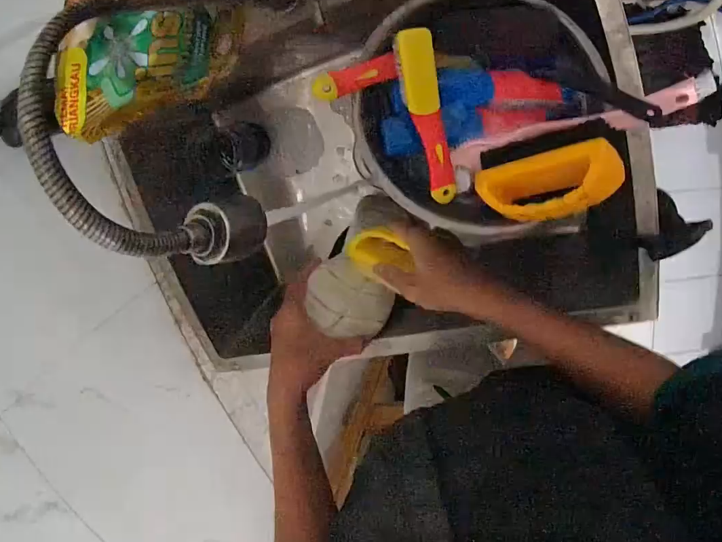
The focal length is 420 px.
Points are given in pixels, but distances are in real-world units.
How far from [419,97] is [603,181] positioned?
6.00 inches

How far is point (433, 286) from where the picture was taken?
1.337 feet

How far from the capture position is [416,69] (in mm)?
295

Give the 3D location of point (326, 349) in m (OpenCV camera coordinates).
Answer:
(-0.036, 0.081, 0.427)

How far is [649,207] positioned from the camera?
0.324 m

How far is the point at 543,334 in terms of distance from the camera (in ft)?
1.143

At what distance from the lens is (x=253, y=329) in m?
0.616

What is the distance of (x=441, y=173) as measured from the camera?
33.4 centimetres

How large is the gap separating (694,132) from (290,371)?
3.874 ft

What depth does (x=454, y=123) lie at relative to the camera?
0.339 meters

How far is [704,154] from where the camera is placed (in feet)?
2.786

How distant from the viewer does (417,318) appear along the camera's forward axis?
507 mm

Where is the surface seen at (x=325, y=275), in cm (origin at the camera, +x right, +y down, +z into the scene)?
(-4.1, 0.5, 48.7)

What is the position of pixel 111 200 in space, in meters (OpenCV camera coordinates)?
(-0.348, -0.107, 0.503)
